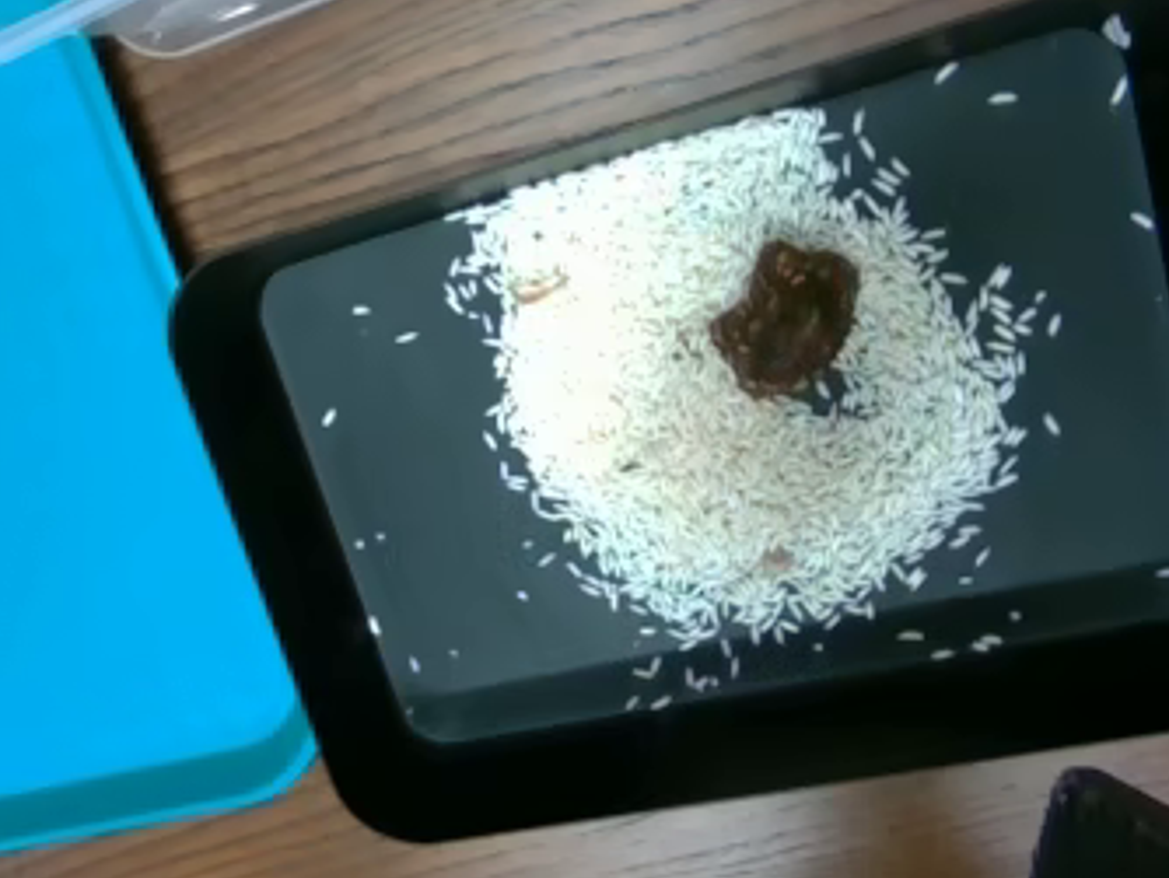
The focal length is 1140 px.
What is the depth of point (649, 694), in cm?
35.7
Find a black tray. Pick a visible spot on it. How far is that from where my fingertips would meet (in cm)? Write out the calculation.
Where the fingertips would meet: pixel (485, 829), depth ≈ 9.5 cm
Black tray: pixel (1146, 585), depth ≈ 31.7 cm
Ahead = object depth - fingertip depth = 31.7 - 9.5 = 22.2 cm
Right of the fingertips ≈ 18.5 cm
Down from the fingertips ≈ 1.4 cm
Straight-line distance = √(ahead² + right² + down²) = √(22.2² + 18.5² + 1.4²) = 28.9 cm
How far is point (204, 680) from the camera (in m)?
0.390
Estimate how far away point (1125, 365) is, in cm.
30.2
